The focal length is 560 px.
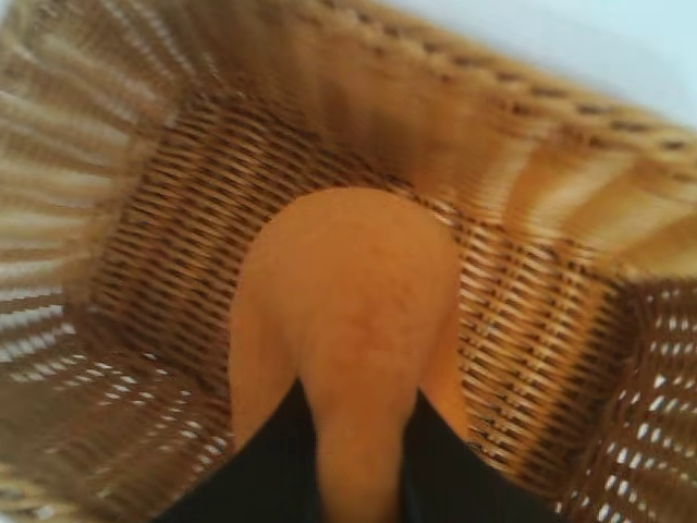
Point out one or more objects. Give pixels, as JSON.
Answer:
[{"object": "orange", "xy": [349, 306]}]

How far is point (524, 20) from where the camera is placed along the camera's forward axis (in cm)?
18.4

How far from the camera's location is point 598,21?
0.182 meters
